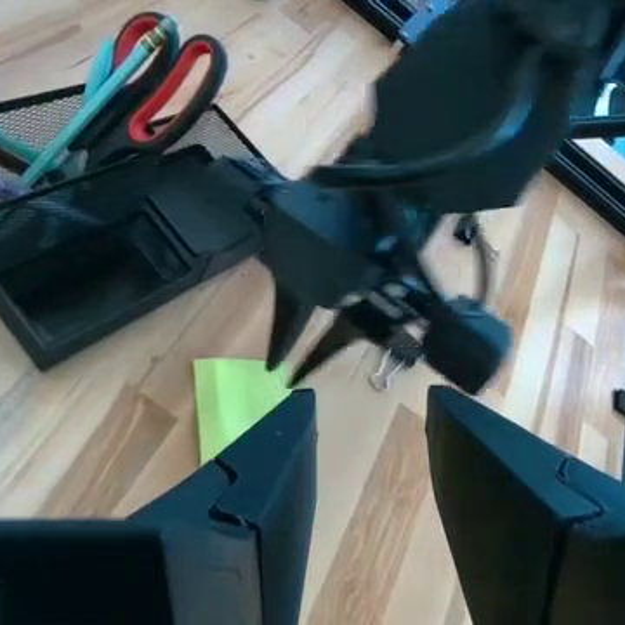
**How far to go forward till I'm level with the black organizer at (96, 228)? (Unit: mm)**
251 millimetres.

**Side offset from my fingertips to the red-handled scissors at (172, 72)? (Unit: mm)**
Left 90 millimetres.

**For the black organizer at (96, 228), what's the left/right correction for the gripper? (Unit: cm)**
Left 15.3 centimetres.

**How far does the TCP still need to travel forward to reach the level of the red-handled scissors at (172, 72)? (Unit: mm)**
222 millimetres.

